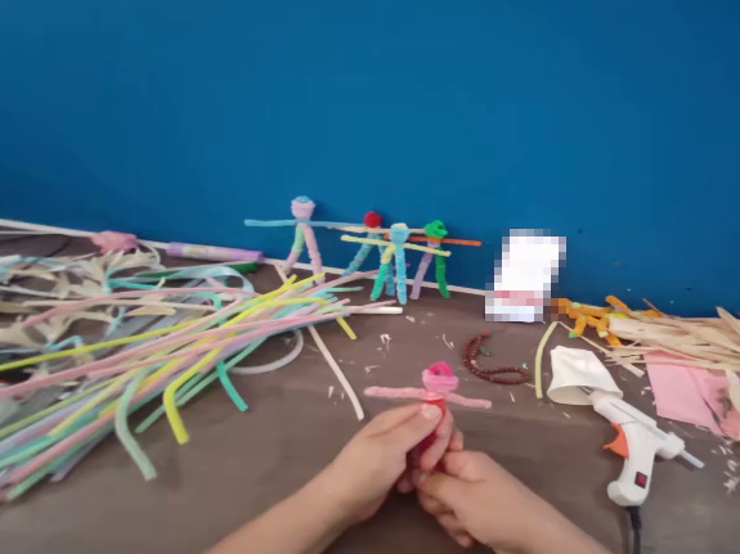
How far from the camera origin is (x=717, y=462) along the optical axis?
33.8cm

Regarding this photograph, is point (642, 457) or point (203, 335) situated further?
point (203, 335)

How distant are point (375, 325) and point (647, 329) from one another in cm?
34.8

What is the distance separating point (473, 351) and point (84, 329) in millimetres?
388

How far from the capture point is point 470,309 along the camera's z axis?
1.748 ft

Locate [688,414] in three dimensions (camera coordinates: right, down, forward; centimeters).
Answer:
(34.1, 20.1, 38.6)

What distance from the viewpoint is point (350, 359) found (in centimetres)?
46.4

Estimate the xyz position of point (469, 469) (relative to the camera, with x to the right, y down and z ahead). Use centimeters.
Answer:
(7.0, 18.1, 28.8)

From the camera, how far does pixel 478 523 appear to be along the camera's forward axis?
10.12 inches

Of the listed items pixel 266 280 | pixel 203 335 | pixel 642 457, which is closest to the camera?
pixel 642 457

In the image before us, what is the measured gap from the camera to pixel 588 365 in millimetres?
419

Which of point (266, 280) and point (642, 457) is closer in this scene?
point (642, 457)

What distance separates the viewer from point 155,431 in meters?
0.396

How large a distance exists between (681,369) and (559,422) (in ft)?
0.665

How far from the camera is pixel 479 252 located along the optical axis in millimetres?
514

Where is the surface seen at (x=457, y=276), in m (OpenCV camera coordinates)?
(0.113, -0.001, 0.528)

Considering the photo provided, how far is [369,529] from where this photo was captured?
1.098ft

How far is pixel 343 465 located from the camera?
0.941 feet

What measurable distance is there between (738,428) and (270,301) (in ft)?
1.742

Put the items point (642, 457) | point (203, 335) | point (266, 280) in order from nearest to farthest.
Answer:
1. point (642, 457)
2. point (203, 335)
3. point (266, 280)

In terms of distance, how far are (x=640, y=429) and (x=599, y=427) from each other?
0.039 metres

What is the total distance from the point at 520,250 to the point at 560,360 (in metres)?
0.170
